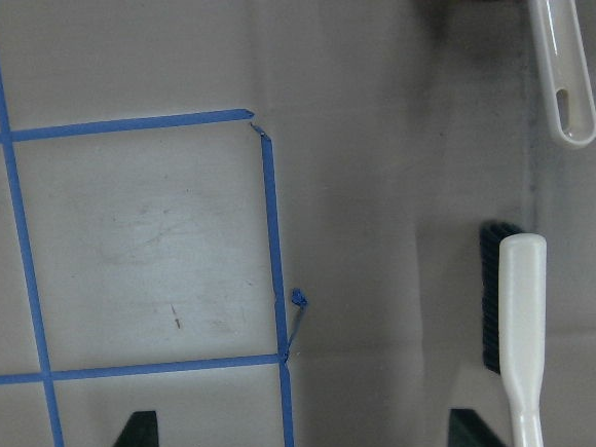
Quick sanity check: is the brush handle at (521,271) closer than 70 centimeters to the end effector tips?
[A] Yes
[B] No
A
